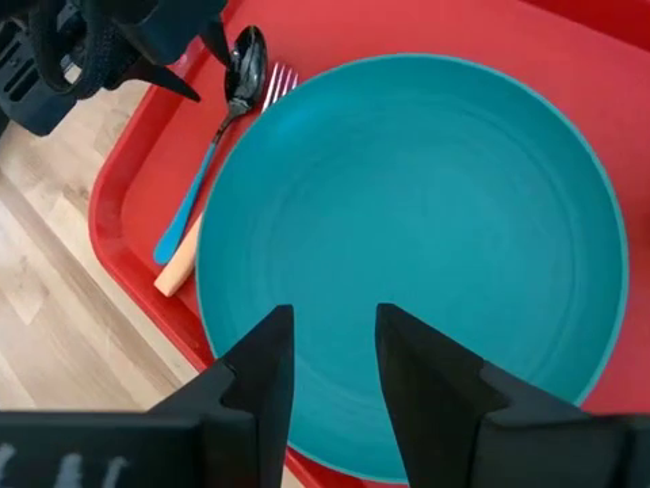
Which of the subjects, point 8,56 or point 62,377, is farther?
point 62,377

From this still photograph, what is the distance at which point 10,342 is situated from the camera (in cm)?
43.1

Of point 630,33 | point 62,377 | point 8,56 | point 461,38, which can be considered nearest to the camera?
point 8,56

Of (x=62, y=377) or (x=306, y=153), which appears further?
(x=62, y=377)

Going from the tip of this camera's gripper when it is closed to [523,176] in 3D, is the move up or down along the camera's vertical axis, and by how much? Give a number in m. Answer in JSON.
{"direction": "up", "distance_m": 0.059}

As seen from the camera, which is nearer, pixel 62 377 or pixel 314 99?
pixel 314 99

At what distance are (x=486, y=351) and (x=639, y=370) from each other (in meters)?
0.078

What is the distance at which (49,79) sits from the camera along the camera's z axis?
0.679 feet

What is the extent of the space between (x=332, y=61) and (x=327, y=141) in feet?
0.226

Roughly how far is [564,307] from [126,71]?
0.898 ft

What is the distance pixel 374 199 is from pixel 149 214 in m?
0.205

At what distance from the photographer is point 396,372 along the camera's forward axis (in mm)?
90

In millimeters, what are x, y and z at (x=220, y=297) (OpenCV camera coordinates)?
(-76, 39, 311)

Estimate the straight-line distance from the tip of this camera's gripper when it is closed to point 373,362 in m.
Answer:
0.195

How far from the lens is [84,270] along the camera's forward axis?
1.322 ft

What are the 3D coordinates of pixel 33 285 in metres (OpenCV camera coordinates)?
(-0.300, 0.043, 0.426)

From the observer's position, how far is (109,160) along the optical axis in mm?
372

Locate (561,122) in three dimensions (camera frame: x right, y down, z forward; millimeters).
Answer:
(122, -63, 238)

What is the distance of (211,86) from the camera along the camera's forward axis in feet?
1.209

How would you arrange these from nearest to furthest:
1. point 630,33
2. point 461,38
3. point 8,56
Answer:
1. point 8,56
2. point 630,33
3. point 461,38

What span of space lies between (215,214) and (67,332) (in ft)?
0.730

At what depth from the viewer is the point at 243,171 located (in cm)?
31.2

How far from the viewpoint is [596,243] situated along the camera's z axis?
0.784 feet

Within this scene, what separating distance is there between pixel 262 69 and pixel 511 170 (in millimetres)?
195

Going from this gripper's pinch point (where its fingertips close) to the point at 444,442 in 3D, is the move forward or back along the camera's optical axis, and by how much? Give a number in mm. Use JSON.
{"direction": "back", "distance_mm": 40}

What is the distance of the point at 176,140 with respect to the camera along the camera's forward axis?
37.7 cm

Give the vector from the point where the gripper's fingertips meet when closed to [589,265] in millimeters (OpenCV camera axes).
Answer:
(137, -8, 132)
